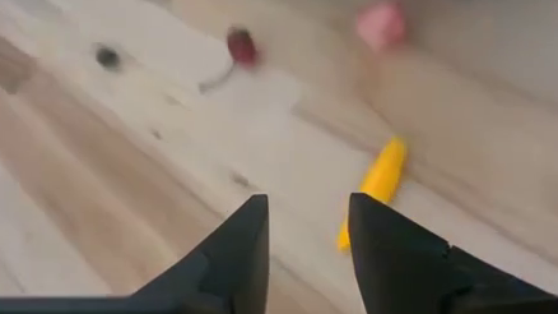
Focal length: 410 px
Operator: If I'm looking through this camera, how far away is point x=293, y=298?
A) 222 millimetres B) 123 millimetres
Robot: A
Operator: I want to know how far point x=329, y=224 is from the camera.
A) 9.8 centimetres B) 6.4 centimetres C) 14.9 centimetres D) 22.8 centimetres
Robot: D
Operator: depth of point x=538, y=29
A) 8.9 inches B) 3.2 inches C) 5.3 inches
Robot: A
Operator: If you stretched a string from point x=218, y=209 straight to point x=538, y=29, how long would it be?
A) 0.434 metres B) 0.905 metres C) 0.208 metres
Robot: C
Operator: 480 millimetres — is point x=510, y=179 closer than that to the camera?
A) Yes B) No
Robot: A
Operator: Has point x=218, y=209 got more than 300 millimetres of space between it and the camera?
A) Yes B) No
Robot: B
